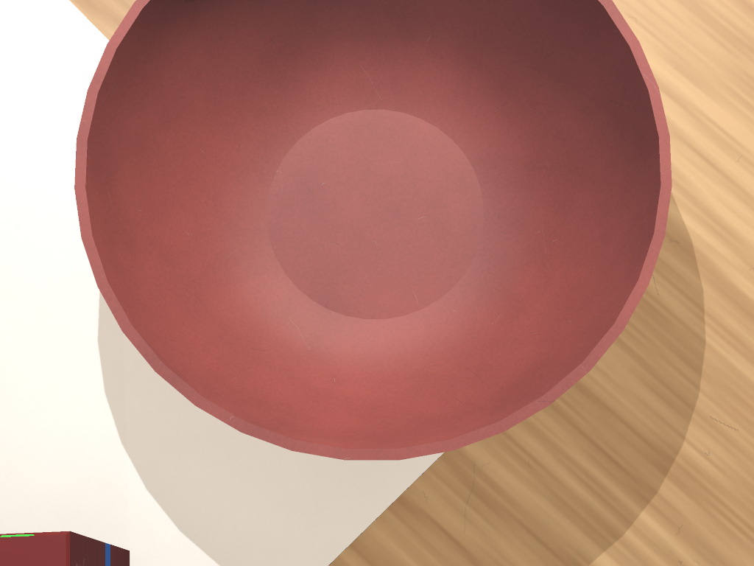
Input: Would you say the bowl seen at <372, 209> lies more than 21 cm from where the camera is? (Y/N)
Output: Y
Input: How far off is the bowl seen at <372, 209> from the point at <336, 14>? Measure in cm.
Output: 6.0 cm
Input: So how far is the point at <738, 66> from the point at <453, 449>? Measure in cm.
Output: 16.7 cm
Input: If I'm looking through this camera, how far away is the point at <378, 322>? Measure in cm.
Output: 47.1 cm
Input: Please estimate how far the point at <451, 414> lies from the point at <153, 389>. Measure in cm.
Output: 9.5 cm
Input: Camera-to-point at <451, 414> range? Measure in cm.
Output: 43.5 cm
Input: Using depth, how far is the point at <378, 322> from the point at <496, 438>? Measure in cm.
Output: 4.9 cm
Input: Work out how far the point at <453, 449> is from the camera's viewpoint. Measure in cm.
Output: 41.0 cm
